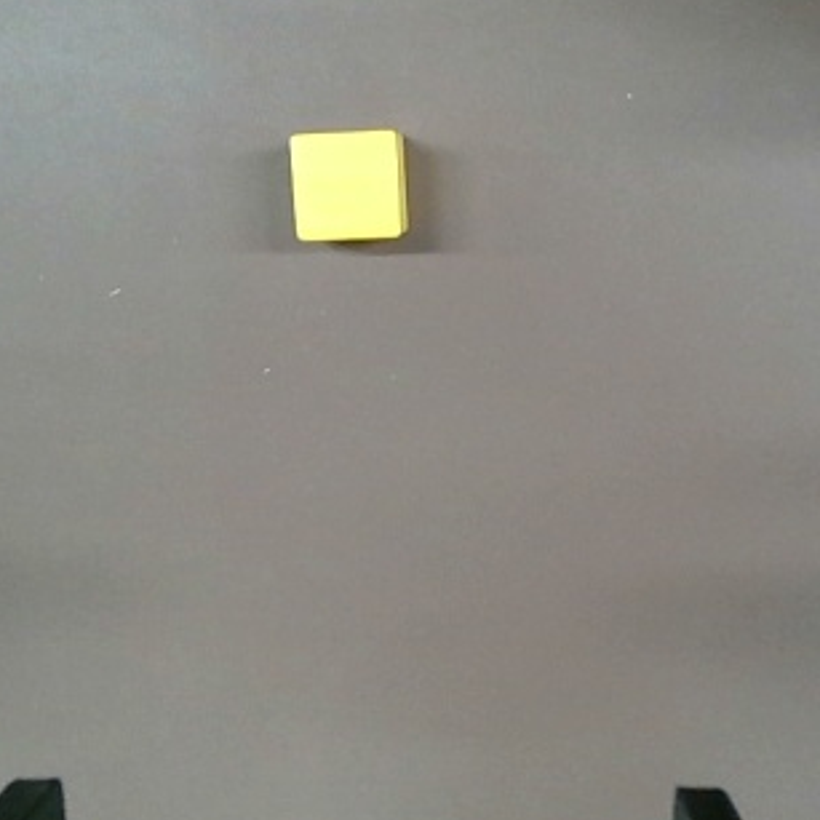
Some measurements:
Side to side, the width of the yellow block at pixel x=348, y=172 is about 5.1 centimeters.
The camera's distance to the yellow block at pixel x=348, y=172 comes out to 47.9 centimeters.
